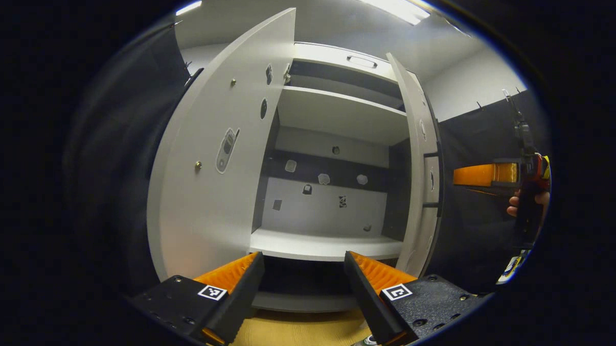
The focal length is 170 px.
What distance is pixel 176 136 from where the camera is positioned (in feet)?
0.229

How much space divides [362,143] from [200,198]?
2.099ft

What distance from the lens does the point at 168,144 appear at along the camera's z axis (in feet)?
0.218

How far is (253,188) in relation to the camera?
0.937 feet

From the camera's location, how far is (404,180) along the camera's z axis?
1.718ft

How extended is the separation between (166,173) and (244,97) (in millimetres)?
136

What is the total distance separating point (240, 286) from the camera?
0.076 metres

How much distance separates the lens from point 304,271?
1.730 feet

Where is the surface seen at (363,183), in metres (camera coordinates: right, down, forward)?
(0.222, 0.047, 0.623)

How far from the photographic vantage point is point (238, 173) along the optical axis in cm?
19.5

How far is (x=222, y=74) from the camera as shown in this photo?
0.096m

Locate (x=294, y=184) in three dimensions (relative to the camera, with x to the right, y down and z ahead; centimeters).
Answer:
(-4.9, 5.0, 59.4)

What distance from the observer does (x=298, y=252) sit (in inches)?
12.39

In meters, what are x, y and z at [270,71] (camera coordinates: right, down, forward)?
(-0.064, -0.202, 0.227)

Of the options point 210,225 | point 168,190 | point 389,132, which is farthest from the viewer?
point 389,132

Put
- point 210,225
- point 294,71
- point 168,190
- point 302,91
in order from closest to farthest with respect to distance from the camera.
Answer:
point 168,190
point 210,225
point 302,91
point 294,71

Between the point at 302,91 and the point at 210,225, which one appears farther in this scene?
the point at 302,91

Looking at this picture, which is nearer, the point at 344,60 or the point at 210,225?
the point at 210,225

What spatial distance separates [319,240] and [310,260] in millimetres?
157

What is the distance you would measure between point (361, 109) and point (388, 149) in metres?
0.315

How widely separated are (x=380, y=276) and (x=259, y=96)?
0.281m

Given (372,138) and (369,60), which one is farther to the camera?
(372,138)

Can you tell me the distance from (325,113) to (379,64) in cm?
33.4
